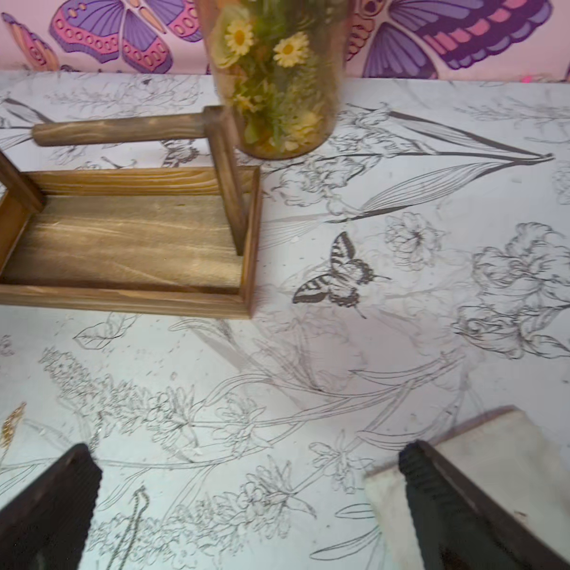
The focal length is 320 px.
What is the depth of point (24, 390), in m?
0.300
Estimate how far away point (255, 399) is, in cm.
26.9
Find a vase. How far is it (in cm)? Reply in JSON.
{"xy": [272, 42], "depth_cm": 28.1}
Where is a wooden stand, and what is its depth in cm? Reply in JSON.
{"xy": [105, 240], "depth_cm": 36.7}
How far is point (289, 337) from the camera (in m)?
0.290
